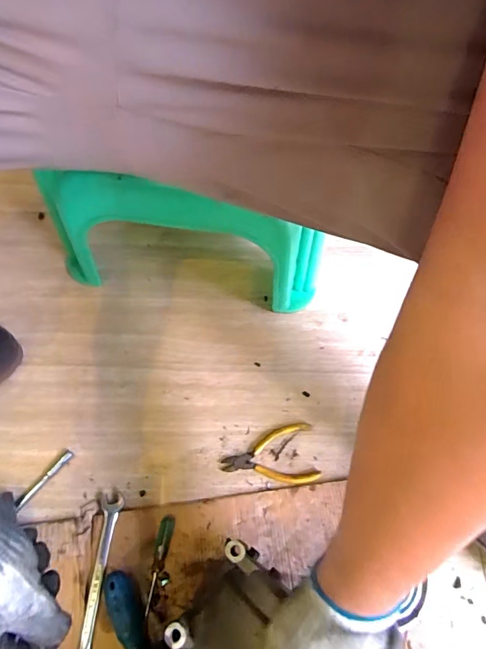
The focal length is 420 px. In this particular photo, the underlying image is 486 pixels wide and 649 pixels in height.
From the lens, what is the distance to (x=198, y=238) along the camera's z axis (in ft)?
2.103

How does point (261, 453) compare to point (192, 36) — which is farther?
point (261, 453)

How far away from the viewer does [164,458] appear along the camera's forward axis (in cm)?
50.5

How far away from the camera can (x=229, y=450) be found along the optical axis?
0.514 metres

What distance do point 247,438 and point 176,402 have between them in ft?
0.328

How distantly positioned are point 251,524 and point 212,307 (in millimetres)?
279

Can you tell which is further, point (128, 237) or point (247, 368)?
point (128, 237)

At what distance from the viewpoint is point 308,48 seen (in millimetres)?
187

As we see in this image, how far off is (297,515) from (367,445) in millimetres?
287

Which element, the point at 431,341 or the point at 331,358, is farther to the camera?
the point at 331,358

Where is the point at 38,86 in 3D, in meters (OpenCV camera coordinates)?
(-0.116, -0.134, 0.236)

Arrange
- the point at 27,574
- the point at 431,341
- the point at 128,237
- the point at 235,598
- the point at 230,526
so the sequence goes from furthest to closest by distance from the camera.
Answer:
the point at 128,237 > the point at 230,526 > the point at 235,598 > the point at 27,574 > the point at 431,341

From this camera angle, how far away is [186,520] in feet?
1.564

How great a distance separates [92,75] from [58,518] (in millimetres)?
456

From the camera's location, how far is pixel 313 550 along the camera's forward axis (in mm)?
471

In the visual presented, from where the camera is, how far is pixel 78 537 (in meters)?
0.454

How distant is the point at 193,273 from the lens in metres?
0.613

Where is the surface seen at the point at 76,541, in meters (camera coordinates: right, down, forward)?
(-0.182, 0.237, 0.457)

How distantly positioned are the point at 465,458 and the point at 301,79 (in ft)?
0.614

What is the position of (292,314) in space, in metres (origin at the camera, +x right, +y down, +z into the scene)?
(0.070, -0.014, 0.588)

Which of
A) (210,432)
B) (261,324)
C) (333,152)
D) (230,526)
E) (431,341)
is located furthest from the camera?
(261,324)

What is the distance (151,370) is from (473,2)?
478 millimetres

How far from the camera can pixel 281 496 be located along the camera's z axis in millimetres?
490
